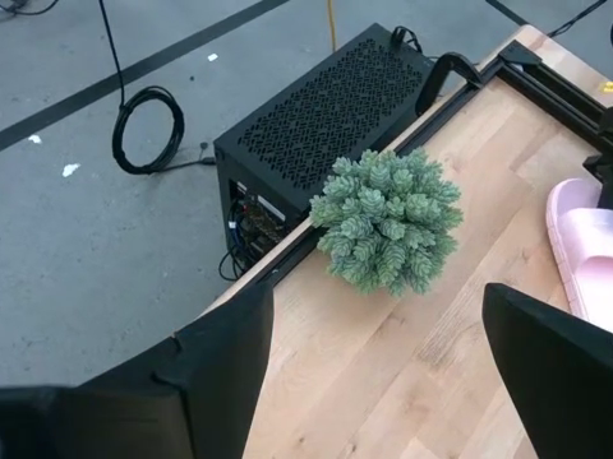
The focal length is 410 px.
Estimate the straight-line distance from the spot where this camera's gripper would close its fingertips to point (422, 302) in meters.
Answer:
0.38

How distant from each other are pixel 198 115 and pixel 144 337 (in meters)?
0.85

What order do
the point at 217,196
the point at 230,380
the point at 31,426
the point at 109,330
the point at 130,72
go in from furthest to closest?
the point at 130,72 → the point at 217,196 → the point at 109,330 → the point at 230,380 → the point at 31,426

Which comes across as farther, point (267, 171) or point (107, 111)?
point (107, 111)

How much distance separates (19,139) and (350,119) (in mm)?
1211

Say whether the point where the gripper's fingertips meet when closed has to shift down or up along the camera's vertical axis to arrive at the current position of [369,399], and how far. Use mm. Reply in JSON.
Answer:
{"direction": "down", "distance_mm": 153}

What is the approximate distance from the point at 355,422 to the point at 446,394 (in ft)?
0.34

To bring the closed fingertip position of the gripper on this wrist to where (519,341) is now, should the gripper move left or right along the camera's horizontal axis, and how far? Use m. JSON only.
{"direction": "right", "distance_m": 0.026}

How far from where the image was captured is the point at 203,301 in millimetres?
1297

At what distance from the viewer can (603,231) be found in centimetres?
47.3

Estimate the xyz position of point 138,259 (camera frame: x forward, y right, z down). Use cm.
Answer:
(133.8, -52.0, 9.4)

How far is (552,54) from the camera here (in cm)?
72.1

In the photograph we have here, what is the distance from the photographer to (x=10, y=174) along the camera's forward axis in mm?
1429

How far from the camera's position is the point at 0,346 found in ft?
3.90

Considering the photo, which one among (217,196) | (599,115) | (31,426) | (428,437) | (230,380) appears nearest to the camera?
(31,426)

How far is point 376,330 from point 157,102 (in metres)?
1.44

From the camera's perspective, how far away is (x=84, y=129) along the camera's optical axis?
1542mm

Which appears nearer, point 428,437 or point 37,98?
point 428,437

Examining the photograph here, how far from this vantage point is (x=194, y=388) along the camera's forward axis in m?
0.06

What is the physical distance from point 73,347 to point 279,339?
1014mm

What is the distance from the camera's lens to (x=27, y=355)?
1184 millimetres

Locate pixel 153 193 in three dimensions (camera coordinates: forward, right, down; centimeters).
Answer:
(145.2, -51.3, -12.3)

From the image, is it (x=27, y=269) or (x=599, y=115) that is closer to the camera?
(x=599, y=115)

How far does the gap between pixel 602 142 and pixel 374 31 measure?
0.69 metres

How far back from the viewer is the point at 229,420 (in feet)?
0.26

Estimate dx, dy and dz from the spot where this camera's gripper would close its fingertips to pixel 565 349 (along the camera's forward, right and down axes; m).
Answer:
(-0.038, 0.026, 0.002)

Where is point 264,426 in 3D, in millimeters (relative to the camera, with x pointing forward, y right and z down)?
(390, -38, 186)
